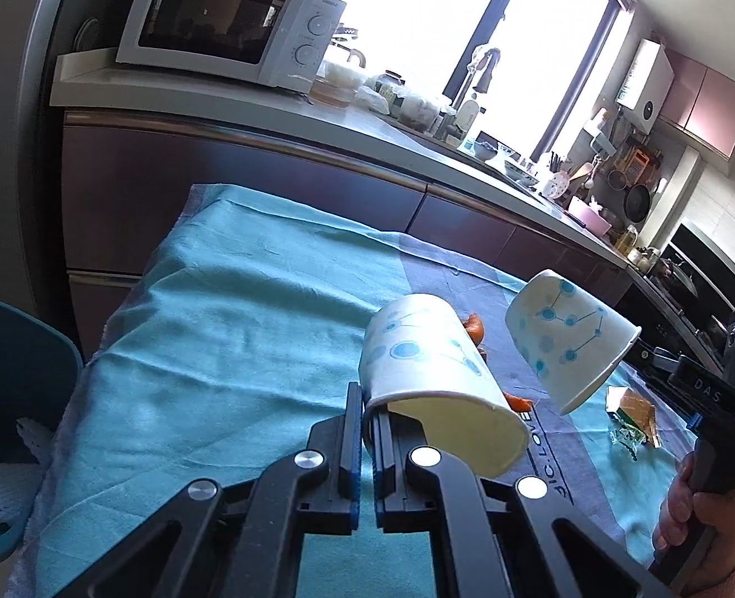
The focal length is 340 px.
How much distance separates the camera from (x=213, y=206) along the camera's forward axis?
0.323 meters

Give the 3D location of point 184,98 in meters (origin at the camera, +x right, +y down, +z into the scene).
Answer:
(-0.282, -0.313, 0.412)

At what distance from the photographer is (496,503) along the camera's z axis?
0.068 meters

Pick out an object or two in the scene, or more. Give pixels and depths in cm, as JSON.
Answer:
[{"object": "teal cloth", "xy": [226, 344], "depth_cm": 20.9}, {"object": "microwave", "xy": [226, 23], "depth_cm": 48.1}]

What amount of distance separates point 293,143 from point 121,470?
0.548 metres

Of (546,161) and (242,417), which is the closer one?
(242,417)

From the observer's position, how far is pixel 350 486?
0.241 ft

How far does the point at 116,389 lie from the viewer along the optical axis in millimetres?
147

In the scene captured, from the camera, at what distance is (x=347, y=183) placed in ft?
2.055

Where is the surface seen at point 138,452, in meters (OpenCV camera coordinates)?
(-0.113, 0.075, 0.130)

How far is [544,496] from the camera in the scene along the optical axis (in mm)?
62

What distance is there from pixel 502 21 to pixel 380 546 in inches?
67.81

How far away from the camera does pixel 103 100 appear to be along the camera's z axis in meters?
0.345

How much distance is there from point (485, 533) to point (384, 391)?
0.060 metres

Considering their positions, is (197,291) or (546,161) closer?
(197,291)

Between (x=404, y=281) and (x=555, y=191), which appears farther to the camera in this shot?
(x=555, y=191)

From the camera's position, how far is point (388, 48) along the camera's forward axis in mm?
1032

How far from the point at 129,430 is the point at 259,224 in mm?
249
